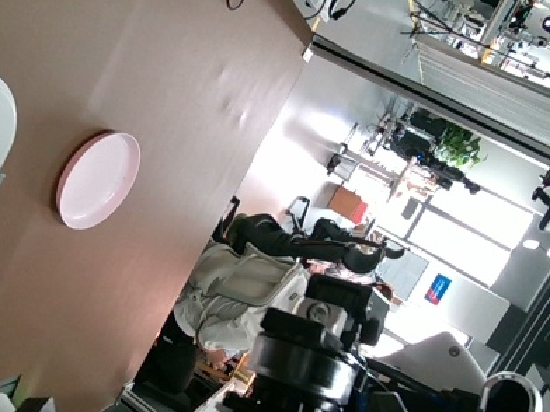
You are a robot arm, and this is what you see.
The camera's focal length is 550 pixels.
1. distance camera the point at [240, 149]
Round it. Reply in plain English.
The depth is 144 cm.
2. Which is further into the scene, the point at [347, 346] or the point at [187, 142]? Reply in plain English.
The point at [187, 142], it's more distant.
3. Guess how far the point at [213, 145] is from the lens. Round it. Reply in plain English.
The camera is 129 cm from the point at [213, 145].
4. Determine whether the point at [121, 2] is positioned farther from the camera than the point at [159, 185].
no
